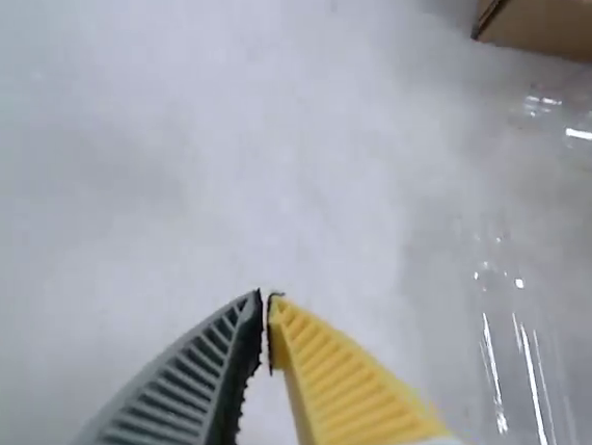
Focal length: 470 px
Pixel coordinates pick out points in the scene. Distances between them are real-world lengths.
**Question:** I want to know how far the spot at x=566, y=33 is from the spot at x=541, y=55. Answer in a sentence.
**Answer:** In the real scene, the spot at x=566, y=33 and the spot at x=541, y=55 are separated by 2.1 cm, point to point.

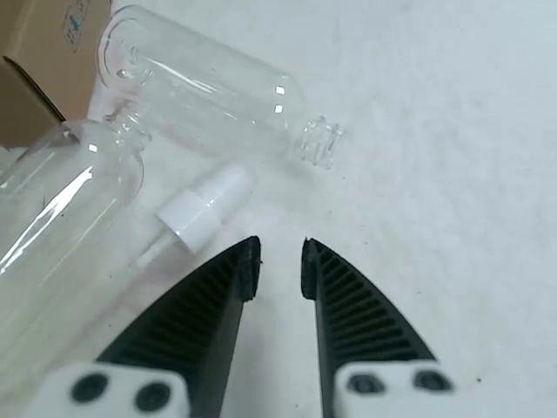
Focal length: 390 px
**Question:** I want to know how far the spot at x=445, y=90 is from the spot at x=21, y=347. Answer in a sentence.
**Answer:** In the real scene, the spot at x=445, y=90 and the spot at x=21, y=347 are separated by 22.7 cm, point to point.

